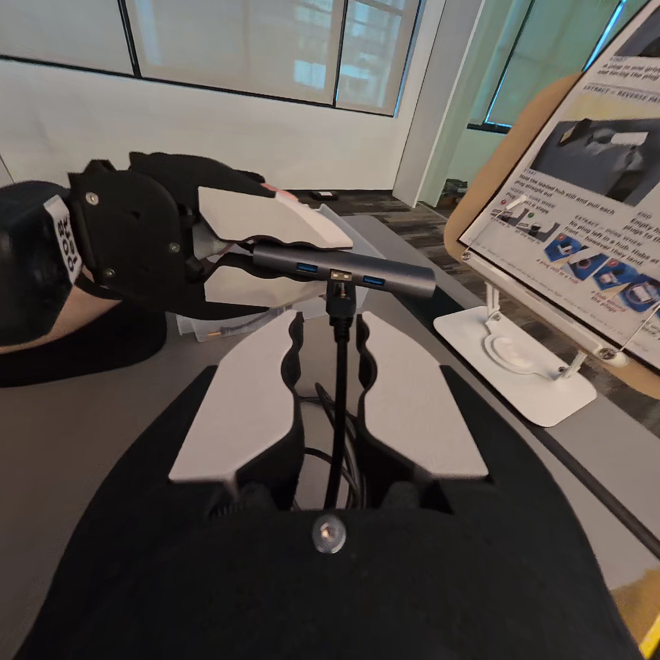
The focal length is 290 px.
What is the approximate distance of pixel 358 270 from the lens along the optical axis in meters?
0.172

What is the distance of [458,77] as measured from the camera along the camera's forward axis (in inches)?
100.57

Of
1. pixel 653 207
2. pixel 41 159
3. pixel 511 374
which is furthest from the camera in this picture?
pixel 41 159

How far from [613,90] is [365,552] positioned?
0.483m

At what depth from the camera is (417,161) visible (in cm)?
309.8

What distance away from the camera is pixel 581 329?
299 mm

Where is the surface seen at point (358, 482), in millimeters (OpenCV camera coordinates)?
(29, 152, 288)

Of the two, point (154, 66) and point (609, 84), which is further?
point (154, 66)

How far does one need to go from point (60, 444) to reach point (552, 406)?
580mm

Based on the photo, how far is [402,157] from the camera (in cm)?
326.4

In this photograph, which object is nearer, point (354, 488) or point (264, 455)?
point (264, 455)

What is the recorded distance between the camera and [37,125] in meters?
1.898

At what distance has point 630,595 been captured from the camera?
214 mm

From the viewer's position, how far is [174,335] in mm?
397

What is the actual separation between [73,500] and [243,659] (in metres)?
0.309

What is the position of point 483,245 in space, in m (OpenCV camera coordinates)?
(0.209, -0.115, 0.391)

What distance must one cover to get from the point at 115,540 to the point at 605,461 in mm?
500

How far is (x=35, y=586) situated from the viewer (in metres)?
0.207

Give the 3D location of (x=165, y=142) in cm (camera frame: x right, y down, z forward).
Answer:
(-125.5, -143.5, 224.8)

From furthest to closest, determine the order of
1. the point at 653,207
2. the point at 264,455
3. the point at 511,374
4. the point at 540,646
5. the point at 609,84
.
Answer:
the point at 511,374, the point at 609,84, the point at 653,207, the point at 264,455, the point at 540,646

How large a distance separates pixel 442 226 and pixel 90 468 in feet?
10.731

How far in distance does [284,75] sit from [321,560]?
3159 mm

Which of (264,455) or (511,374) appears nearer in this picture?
(264,455)
